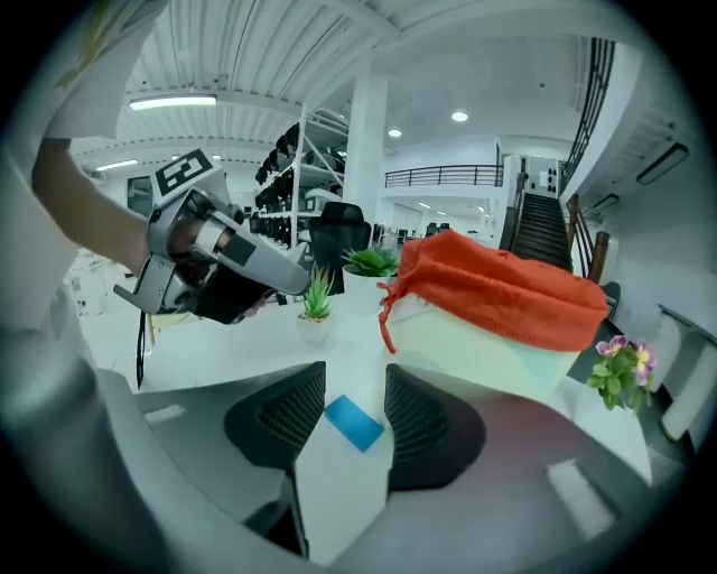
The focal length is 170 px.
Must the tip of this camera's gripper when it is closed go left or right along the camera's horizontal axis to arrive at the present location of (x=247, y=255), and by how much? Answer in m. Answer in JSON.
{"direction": "left", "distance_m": 0.079}

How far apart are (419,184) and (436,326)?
6.07m

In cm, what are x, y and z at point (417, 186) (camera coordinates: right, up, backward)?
(195.9, 311.3, -490.9)

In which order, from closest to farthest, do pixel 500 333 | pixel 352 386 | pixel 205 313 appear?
pixel 500 333 → pixel 205 313 → pixel 352 386

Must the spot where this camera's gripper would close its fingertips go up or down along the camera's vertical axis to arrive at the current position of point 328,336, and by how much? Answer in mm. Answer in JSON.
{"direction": "down", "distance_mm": 45}

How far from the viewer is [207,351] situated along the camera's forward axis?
0.683 ft

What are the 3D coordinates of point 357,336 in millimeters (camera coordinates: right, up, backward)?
(2, -101, -306)

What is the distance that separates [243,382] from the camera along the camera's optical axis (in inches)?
2.46

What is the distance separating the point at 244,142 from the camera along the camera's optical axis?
2.92m

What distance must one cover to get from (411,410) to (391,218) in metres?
5.94

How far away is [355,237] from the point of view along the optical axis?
4.500 ft

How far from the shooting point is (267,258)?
5.03 inches

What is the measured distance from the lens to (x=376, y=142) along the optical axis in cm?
132.6

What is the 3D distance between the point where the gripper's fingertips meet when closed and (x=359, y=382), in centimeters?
13.2

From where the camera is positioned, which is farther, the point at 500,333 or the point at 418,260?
the point at 418,260

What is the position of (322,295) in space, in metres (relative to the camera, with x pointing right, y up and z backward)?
(-0.055, -0.020, -0.262)

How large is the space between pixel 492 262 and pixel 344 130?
1.91m

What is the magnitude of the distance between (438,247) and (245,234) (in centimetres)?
13.7

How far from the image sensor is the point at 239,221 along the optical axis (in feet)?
0.54

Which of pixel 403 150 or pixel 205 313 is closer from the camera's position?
pixel 205 313

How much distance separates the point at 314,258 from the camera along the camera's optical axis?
1324 millimetres

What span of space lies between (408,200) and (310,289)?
19.624 ft

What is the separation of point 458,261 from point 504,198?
9.287 feet

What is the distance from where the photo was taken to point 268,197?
5.752 feet

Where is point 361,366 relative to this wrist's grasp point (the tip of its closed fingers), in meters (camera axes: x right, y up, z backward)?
(0.014, -0.072, -0.133)

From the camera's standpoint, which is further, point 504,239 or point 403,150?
point 403,150

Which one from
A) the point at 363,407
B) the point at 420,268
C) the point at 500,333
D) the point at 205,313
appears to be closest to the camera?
the point at 500,333
